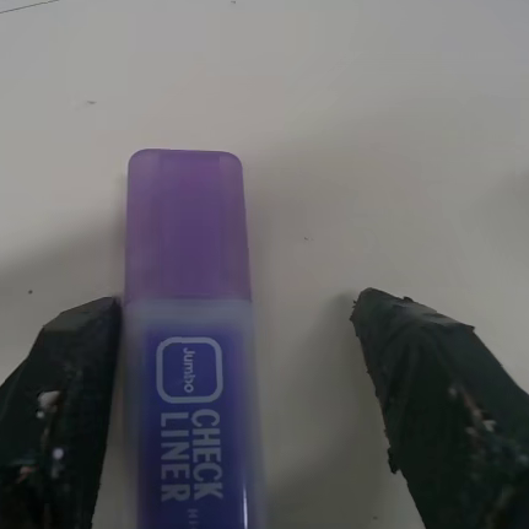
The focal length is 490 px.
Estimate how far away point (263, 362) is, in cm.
10.4
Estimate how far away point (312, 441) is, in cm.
9.6
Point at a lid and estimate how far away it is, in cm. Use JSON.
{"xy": [185, 252], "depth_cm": 9.7}
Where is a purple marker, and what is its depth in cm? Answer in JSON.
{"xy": [189, 311], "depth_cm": 9.2}
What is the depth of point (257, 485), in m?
0.08
